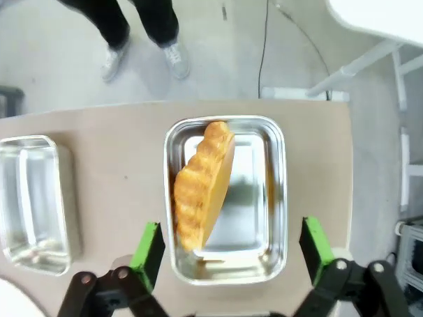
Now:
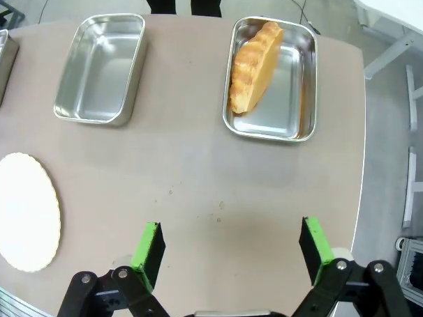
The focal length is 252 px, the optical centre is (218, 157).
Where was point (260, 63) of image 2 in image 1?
[205, 201]
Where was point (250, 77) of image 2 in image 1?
[196, 221]
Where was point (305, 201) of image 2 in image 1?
[282, 305]
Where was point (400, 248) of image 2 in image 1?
[399, 233]
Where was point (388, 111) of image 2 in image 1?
[374, 94]
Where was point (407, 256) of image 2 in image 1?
[407, 243]
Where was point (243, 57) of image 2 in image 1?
[183, 196]
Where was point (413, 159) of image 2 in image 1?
[406, 141]
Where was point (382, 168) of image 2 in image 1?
[374, 156]
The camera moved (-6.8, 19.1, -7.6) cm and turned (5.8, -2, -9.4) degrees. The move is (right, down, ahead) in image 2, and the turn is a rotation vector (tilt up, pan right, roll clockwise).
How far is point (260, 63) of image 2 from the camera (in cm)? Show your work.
Same point in image 1: (205, 201)
Lens distortion: too large to triangulate
Estimated depth ≈ 31.3 cm
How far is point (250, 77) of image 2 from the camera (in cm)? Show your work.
Same point in image 1: (196, 221)
Lens distortion: small
Without the rotation = (196, 221) rotated by (-5.8, 2, 9.4) degrees = (192, 245)
Parallax in y = 245 − 77 = 168 px
Pixels from centre = 245 − 157 = 88 px
Depth = (focal length × move down − pixels from centre × move ahead) / parallax = (252 × 19.1 − 88 × (-7.6)) / 168 = (4813.2 − (-668.8)) / 168 = 5482 / 168 = 32.6 cm
